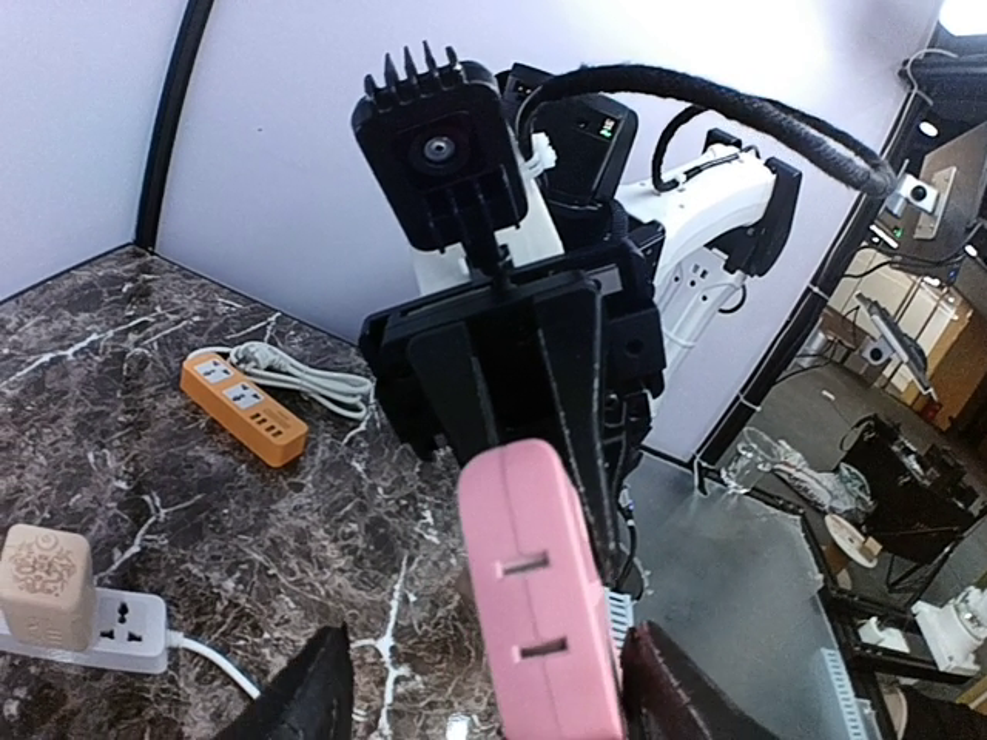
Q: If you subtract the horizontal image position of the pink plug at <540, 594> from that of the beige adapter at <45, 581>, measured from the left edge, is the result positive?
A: no
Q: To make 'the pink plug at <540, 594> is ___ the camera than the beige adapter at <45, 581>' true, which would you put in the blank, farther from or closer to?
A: closer to
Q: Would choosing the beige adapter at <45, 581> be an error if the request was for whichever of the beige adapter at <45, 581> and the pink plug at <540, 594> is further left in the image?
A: no
